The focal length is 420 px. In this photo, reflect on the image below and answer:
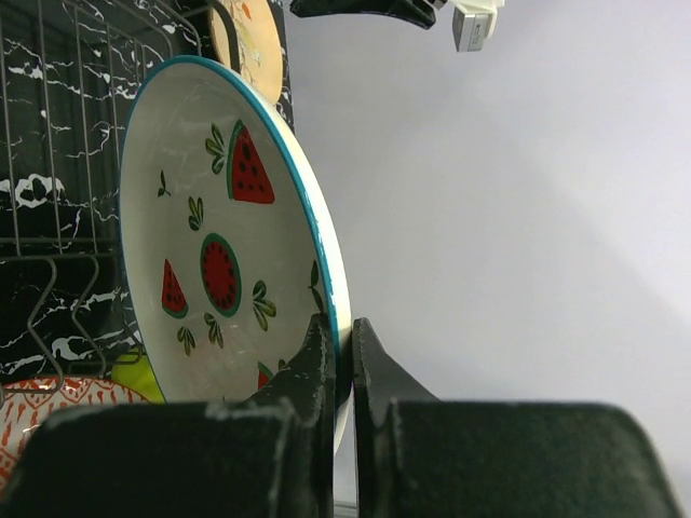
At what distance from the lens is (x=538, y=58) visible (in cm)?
66.5

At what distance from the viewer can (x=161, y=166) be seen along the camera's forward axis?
0.742 ft

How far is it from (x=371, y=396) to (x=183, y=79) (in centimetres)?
16.9

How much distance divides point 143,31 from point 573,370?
2.575ft

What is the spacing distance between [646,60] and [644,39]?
0.03 metres

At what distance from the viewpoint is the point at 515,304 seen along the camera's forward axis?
72.9cm

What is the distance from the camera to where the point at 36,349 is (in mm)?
320

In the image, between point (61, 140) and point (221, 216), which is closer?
point (221, 216)

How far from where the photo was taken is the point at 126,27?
0.42m

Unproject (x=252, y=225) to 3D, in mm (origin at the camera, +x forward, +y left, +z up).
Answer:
(190, 44, 17)

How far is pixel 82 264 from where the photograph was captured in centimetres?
36.2

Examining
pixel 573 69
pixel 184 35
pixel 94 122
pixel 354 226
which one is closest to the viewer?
pixel 94 122

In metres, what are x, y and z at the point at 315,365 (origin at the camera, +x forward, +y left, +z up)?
(0.094, 0.008, -0.023)

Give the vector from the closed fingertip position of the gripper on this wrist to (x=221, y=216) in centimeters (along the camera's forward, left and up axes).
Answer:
(5.6, 6.0, 4.2)

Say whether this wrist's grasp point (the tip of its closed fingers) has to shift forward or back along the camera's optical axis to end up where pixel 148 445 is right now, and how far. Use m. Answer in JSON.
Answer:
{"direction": "back", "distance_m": 0.117}

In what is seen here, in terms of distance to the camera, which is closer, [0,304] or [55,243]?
[0,304]

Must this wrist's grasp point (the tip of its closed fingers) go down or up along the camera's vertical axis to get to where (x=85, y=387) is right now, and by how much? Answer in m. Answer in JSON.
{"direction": "down", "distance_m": 0.069}

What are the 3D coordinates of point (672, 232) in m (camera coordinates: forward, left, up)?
(0.641, -0.494, 0.048)

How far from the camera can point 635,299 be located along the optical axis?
66.9 centimetres

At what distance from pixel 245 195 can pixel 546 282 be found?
64.5 centimetres

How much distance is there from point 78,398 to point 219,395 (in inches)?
5.33

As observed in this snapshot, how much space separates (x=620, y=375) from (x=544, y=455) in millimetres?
807

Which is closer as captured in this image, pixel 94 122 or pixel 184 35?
pixel 94 122

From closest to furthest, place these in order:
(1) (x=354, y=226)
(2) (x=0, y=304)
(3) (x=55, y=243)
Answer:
(2) (x=0, y=304) < (3) (x=55, y=243) < (1) (x=354, y=226)

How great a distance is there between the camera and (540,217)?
27.43 inches

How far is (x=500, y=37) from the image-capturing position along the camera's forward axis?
67.7 cm

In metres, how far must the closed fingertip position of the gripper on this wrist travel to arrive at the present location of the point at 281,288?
0.04
